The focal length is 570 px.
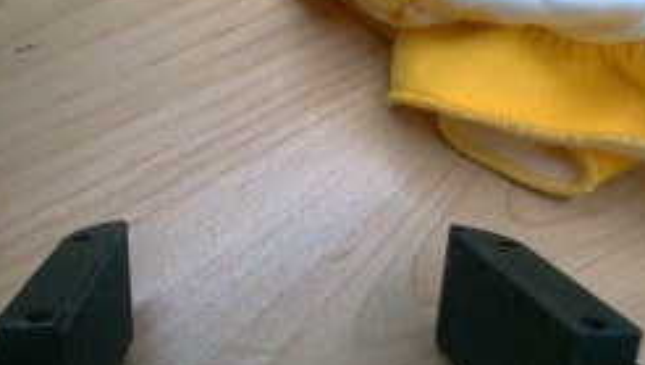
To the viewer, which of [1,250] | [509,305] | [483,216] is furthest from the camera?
[483,216]

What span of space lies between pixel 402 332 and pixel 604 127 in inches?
2.34

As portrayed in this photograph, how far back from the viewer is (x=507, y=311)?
0.078 meters

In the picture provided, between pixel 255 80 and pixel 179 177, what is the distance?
0.111ft

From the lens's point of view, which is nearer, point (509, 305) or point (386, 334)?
point (509, 305)

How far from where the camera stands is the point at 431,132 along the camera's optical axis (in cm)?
13.9

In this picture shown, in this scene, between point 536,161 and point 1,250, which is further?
point 536,161

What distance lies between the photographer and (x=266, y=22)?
6.06 inches

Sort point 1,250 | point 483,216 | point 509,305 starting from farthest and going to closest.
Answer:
point 483,216
point 1,250
point 509,305

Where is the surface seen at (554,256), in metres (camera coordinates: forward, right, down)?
(0.124, 0.047, 0.015)

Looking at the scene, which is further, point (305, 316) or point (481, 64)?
point (481, 64)

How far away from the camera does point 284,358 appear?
103mm

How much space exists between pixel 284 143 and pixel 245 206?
1.9 centimetres

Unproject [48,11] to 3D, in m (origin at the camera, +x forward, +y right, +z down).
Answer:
(0.147, -0.073, -0.046)

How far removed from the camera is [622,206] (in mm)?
134

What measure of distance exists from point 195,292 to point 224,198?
23 mm

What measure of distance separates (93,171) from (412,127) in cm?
7.4

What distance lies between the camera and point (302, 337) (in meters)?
0.106

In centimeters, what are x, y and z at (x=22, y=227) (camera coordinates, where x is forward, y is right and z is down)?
(11.0, -6.2, 0.9)

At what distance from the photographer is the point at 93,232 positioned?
0.278ft

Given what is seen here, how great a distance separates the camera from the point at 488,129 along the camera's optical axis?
131mm

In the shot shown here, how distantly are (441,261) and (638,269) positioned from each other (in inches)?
1.58

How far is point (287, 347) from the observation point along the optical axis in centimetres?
10.4
